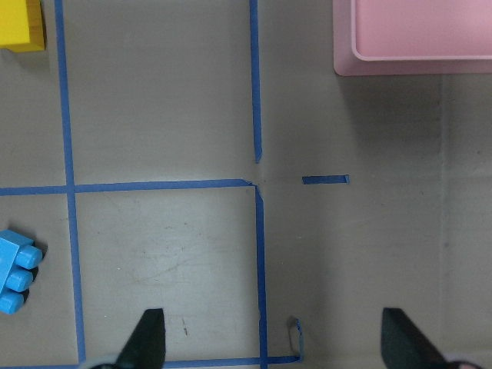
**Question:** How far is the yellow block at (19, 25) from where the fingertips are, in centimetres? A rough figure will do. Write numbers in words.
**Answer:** forty-four centimetres

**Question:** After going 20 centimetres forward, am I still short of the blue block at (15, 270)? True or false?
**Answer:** true

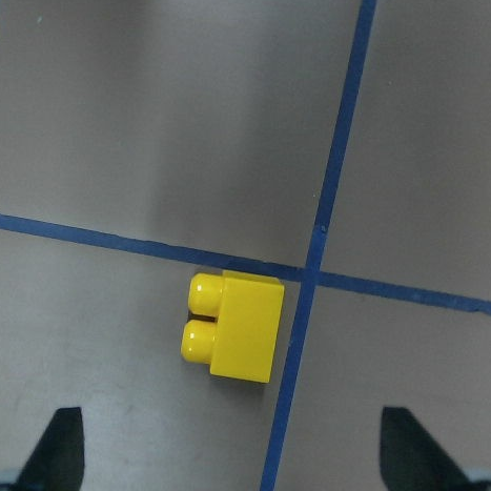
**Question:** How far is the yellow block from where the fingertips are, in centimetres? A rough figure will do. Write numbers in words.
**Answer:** fourteen centimetres

